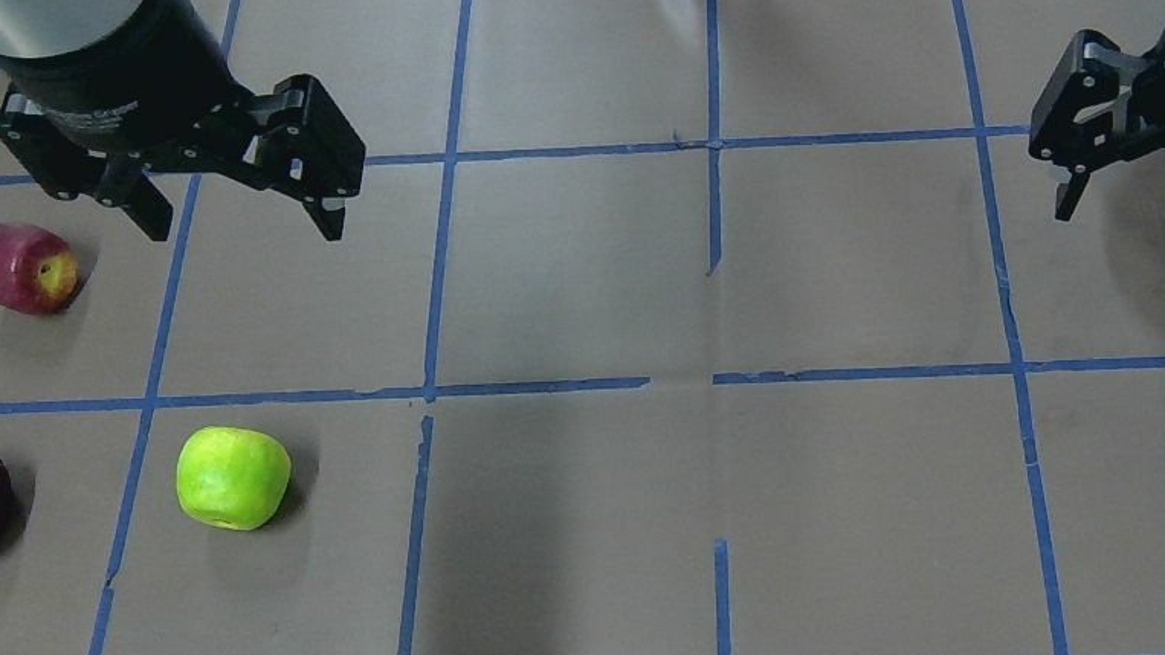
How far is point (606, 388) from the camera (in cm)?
88.3
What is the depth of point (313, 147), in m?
0.476
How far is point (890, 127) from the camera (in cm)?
98.0
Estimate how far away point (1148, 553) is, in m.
0.804
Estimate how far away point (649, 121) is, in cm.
99.6
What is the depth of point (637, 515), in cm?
83.8
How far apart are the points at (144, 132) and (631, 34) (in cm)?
67.7
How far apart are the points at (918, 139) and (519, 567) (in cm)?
52.1
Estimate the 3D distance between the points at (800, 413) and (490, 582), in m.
0.280
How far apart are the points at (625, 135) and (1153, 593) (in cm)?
59.6
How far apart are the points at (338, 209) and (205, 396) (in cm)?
44.8
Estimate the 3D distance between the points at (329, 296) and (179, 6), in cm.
54.1
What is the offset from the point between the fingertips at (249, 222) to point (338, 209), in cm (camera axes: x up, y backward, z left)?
0.2, 2.5, -5.5
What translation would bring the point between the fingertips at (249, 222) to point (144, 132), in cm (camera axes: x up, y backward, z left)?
1.6, 12.8, -1.1
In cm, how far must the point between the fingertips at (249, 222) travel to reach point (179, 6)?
15.7
